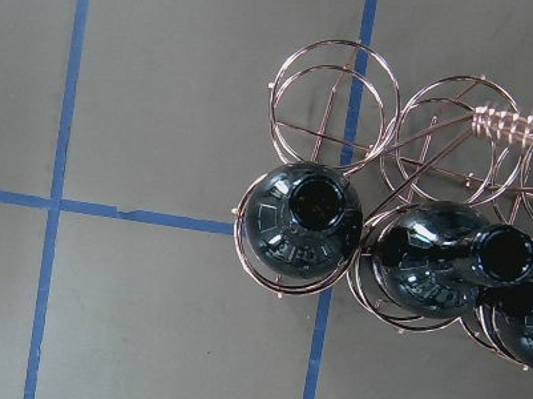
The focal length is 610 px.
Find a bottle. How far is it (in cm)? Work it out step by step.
Pixel: (440, 253)
Edge pixels: (420, 205), (478, 300)
Size in the image = sqrt((478 - 420)^2 + (300 - 205)^2) = 111 px
Actual size: about 6.6 cm
Distance from the camera = focal length * actual size / size in the image = 610 * 6.6 / 111 = 36.3 cm
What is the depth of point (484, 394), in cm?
52.7
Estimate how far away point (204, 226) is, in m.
0.530
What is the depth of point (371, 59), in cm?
51.6
